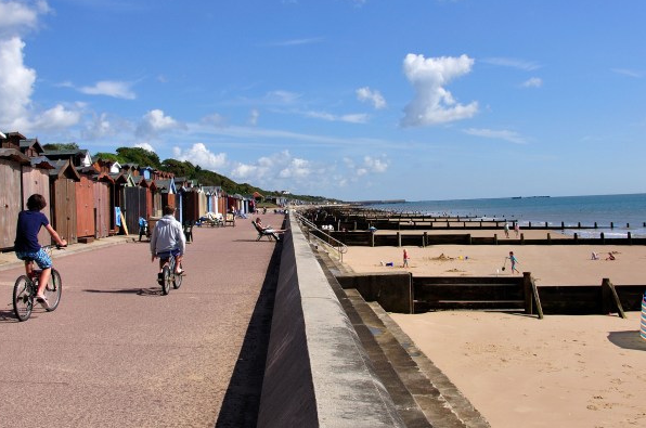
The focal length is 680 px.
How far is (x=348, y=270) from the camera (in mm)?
16267

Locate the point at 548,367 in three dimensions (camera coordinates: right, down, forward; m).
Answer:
(3.54, 2.41, 10.75)

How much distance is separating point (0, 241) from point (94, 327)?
1101 centimetres

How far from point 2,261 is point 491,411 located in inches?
480

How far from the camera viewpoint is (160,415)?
194 inches

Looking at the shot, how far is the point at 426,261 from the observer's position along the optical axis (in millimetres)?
32232

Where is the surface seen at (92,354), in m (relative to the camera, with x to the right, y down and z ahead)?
(-2.29, 1.40, 6.78)

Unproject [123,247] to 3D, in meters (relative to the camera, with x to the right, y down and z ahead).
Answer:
(-7.12, 1.19, 24.08)

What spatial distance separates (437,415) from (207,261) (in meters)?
13.4

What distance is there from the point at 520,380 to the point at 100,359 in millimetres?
6100

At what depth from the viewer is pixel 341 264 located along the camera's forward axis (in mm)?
17782

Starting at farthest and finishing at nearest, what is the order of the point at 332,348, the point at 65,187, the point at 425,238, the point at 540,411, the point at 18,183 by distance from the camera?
the point at 425,238, the point at 65,187, the point at 18,183, the point at 540,411, the point at 332,348

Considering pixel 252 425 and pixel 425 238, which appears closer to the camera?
pixel 252 425

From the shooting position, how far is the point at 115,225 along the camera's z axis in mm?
30429

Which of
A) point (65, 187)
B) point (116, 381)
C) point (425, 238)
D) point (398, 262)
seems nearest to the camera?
point (116, 381)

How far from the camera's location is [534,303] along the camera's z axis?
1569cm

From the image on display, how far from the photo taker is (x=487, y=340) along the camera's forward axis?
12.8m

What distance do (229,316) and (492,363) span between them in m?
4.45

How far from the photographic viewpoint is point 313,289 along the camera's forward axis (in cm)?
782

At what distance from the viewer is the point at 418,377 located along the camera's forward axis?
20.7 ft

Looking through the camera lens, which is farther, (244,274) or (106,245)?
(106,245)

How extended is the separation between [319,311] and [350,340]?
1.21 m
